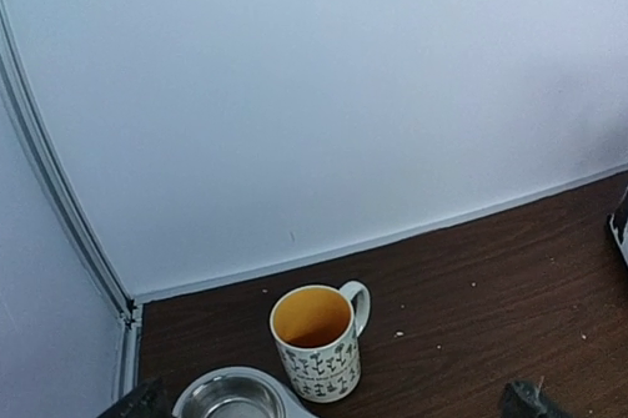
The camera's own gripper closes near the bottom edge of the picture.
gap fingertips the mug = 38.1 cm
